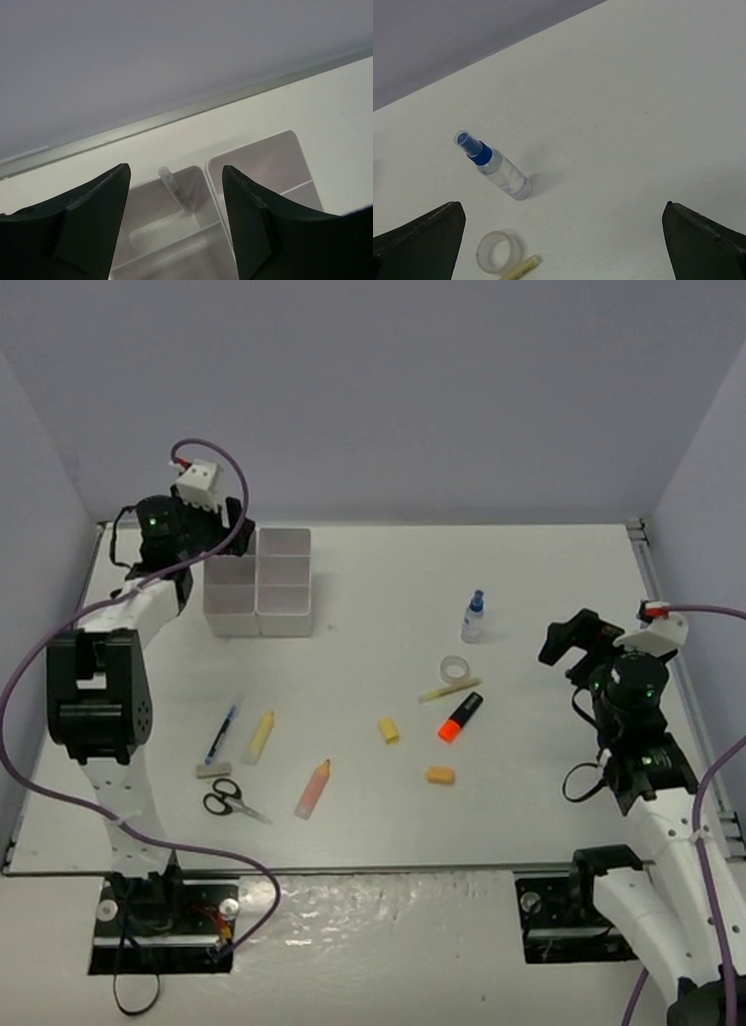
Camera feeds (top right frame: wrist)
The blue-capped bottle @ (496, 167), left of the hand or right of it?
left
How far ahead of the fingertips, along the gripper's axis, is the blue-capped bottle @ (496, 167)? Answer in m.
~0.152 meters
